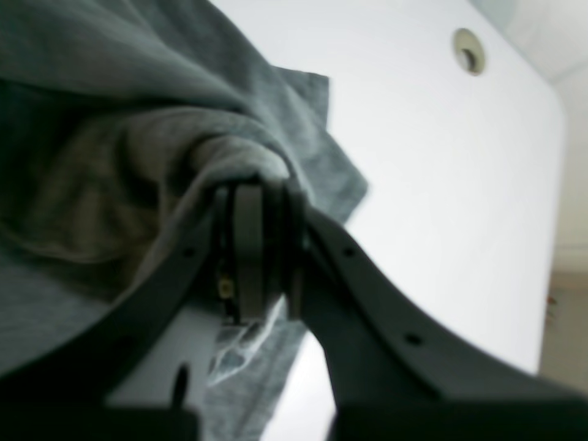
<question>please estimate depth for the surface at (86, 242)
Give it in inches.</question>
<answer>roughly 6.9 inches</answer>
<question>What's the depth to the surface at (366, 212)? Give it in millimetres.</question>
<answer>roughly 331 millimetres</answer>
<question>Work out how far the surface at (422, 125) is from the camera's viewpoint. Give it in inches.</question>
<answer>roughly 15.2 inches</answer>
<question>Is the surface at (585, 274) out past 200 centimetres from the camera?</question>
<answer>nope</answer>
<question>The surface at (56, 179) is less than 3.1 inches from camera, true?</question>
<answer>nope</answer>
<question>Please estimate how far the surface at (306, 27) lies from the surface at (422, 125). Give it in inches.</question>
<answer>roughly 6.5 inches</answer>
